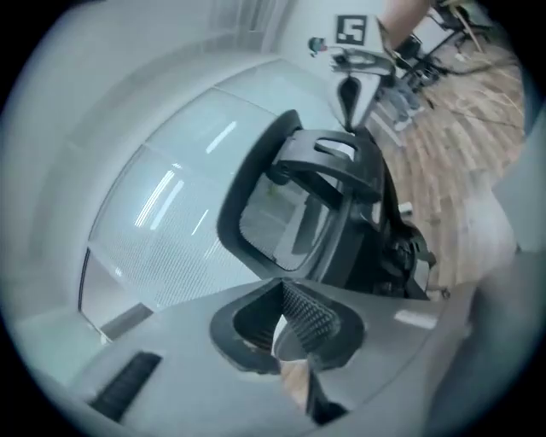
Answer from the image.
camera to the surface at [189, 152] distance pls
around 35.5 in

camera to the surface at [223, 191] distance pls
around 36.9 in

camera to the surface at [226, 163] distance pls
around 38.6 in

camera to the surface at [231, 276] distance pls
around 33.7 in

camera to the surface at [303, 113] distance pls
around 53.1 in

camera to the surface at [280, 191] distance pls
around 39.9 in

